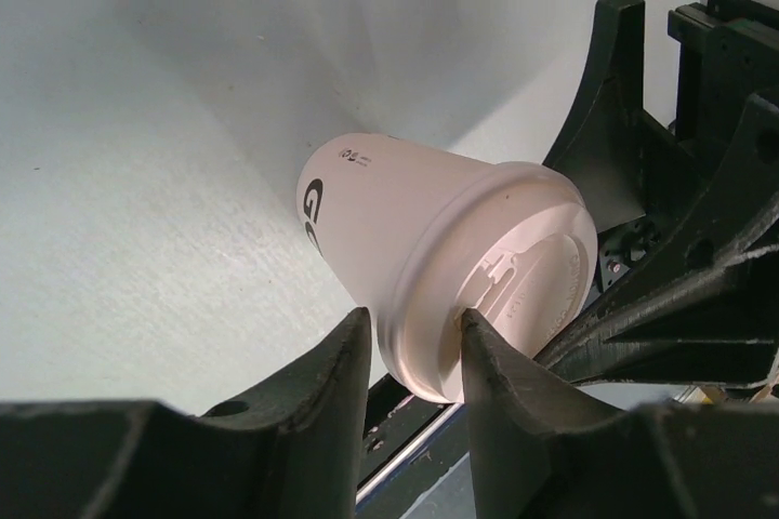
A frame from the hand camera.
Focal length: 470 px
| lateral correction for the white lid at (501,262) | right |
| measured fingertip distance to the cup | 4 cm |
